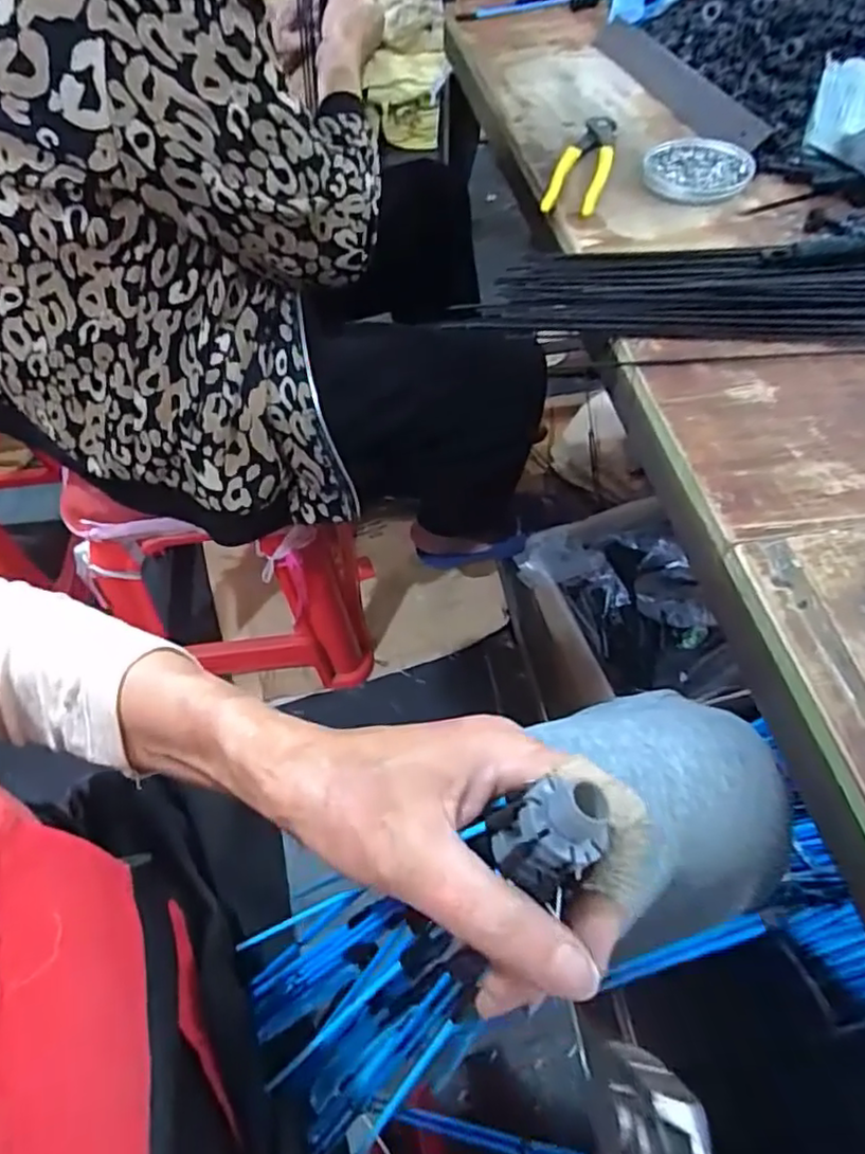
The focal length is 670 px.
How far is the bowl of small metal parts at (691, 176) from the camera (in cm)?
60.7
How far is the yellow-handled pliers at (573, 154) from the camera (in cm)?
62.3
